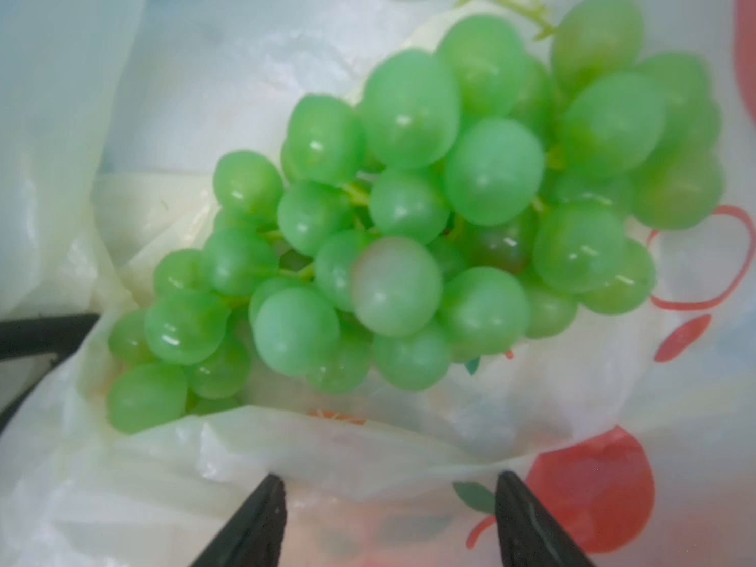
Distance from the claw tips to the plastic bag at [686, 403] is estimated at 10 centimeters.
